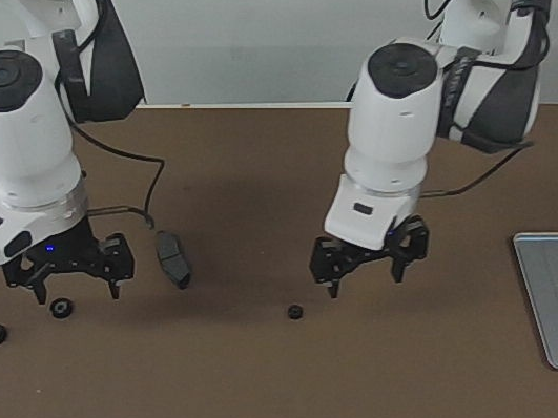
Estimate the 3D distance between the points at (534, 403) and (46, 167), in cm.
71.8
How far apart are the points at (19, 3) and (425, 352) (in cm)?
90.5
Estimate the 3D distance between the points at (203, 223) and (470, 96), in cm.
54.3
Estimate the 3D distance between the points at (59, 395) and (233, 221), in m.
0.39
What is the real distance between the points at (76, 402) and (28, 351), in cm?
11.4
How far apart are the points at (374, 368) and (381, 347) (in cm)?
3.5
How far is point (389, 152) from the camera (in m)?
0.64
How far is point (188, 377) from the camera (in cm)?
92.0
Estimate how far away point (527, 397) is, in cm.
91.1
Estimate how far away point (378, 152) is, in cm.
64.3
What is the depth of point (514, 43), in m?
0.68
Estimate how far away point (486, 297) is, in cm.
100.4
